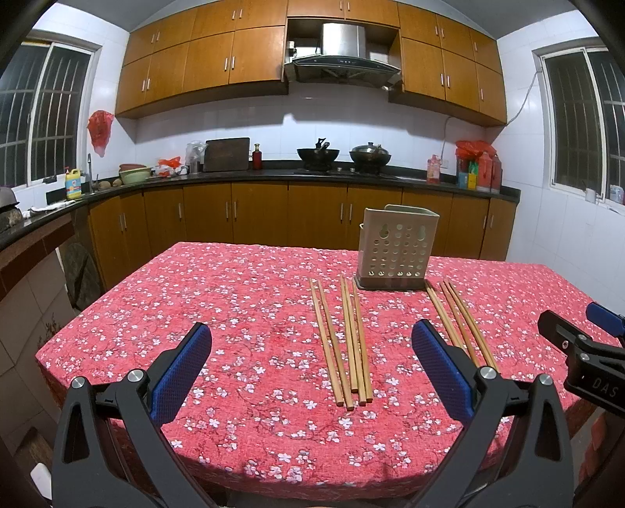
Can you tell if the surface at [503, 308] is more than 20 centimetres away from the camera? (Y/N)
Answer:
Y
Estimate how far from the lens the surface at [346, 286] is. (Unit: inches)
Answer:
approx. 16.5 inches
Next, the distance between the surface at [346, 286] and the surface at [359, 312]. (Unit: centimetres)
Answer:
approx. 8.1 centimetres
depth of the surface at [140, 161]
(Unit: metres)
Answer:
approx. 1.896 metres
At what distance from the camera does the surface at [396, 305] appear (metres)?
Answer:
approx. 0.366 metres
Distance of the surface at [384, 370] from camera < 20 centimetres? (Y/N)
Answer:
N
